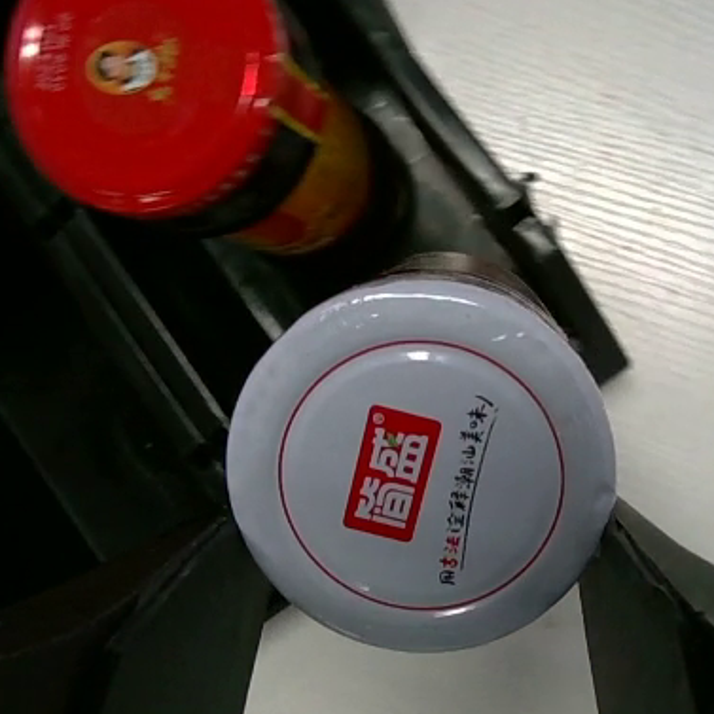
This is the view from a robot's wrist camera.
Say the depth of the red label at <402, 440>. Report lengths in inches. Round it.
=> 4 inches
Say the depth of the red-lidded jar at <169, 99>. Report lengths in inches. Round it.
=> 6 inches
